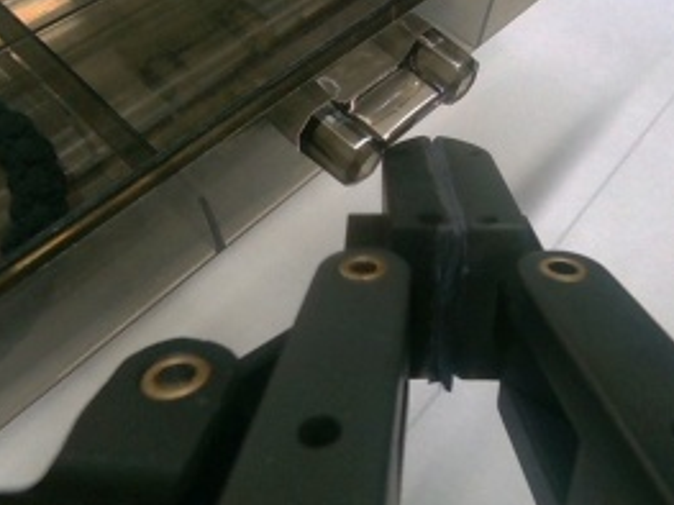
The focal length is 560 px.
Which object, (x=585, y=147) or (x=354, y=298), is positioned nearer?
(x=354, y=298)

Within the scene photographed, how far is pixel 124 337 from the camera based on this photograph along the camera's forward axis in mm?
163

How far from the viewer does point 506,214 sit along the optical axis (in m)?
0.091

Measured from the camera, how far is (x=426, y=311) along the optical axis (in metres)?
0.090

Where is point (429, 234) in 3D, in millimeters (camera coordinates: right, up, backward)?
(15, 3, -87)

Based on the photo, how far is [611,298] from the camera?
0.235 ft

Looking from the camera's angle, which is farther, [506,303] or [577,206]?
[577,206]

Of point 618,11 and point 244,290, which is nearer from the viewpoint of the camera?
point 244,290

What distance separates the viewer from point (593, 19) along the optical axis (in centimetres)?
22.5

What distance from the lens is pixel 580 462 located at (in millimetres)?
62

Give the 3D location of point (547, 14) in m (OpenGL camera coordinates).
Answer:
(0.089, 0.101, -0.225)

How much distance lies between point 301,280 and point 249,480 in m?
0.121

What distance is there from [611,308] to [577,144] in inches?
5.61

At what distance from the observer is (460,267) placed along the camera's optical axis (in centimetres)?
8.7

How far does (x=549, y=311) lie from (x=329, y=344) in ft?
0.094

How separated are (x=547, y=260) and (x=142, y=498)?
2.37 inches

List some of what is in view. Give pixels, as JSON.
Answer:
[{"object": "clear round drawer handle", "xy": [390, 106]}]

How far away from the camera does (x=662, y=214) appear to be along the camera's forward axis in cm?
18.0
